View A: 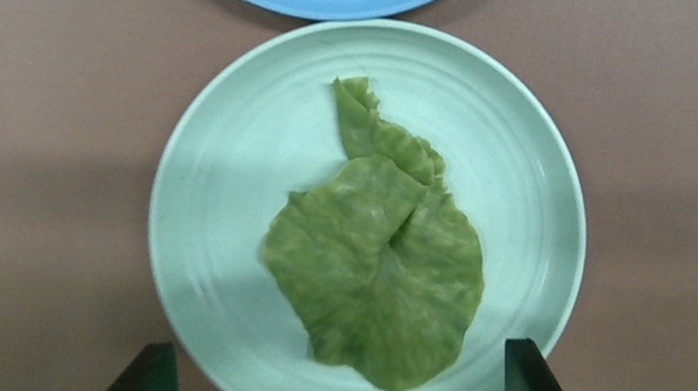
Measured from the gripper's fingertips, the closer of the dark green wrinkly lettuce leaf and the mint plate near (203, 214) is the dark green wrinkly lettuce leaf.
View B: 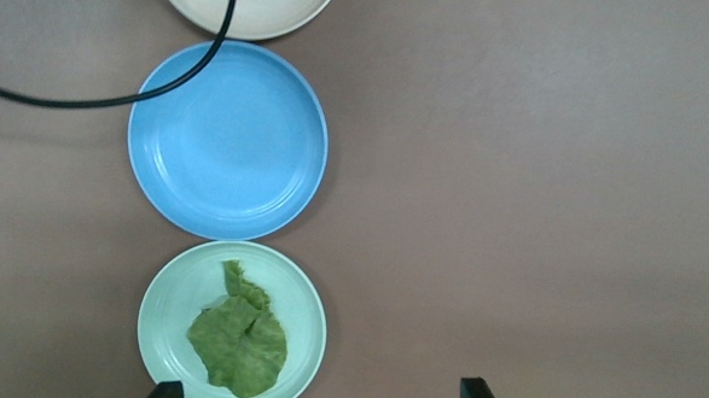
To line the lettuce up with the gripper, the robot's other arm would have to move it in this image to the right.
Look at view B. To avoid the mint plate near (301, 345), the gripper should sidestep right.
